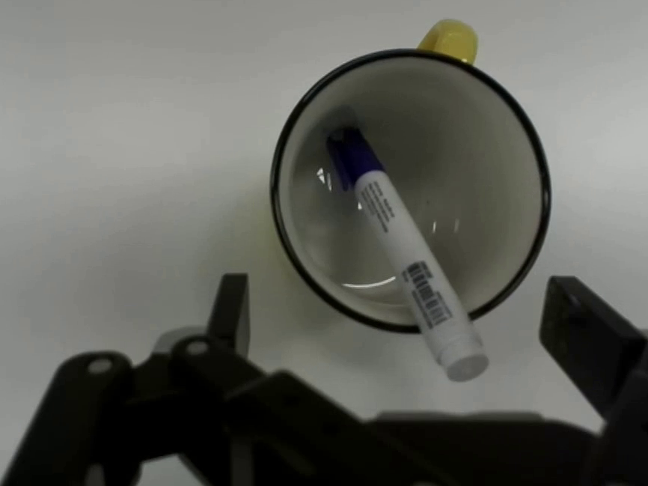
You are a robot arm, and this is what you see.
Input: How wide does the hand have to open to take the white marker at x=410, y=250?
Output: 14 mm
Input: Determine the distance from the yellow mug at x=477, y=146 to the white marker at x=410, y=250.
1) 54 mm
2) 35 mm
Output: 1
